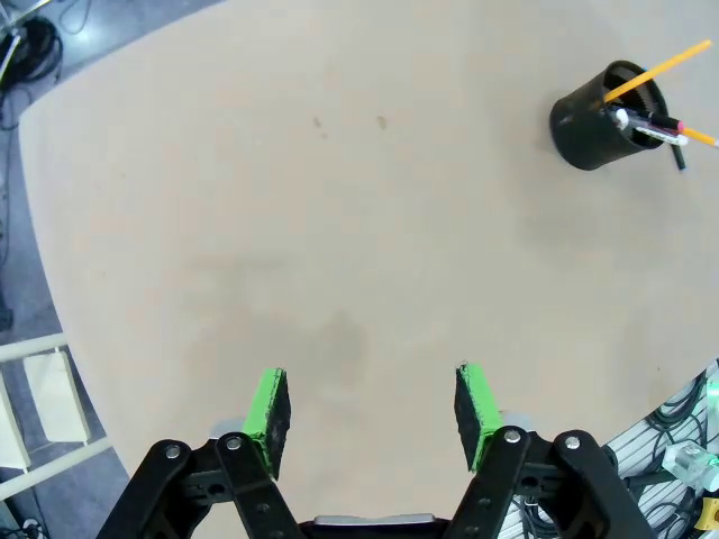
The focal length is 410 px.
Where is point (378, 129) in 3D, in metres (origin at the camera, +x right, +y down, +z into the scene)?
(0.017, -0.130, 0.347)

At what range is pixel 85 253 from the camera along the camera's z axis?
1.096ft

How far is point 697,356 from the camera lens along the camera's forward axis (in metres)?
0.384

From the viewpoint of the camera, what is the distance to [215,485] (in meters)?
0.096

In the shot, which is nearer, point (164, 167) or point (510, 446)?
point (510, 446)

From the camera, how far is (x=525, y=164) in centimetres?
35.8

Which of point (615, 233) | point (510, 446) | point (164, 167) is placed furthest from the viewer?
point (615, 233)

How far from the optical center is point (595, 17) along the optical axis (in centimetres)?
35.9

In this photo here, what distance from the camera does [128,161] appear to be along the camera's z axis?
334mm

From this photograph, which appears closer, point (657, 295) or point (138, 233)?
point (138, 233)

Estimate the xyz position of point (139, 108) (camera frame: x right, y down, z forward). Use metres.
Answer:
(-0.212, -0.161, 0.332)

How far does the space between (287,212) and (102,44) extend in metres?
1.416

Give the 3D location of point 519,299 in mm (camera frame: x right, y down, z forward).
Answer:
(150, 22, 362)

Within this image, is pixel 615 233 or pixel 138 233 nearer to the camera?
pixel 138 233

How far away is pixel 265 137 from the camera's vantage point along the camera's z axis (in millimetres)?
341

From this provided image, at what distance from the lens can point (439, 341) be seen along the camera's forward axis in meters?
0.358

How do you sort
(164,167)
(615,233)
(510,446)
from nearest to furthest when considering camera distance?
(510,446), (164,167), (615,233)

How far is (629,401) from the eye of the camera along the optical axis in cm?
37.7

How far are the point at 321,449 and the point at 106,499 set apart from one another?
1452 mm

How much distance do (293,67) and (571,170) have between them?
0.939 ft

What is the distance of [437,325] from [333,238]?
0.393 ft

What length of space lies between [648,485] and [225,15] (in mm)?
949

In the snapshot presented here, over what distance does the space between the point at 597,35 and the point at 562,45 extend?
0.064m
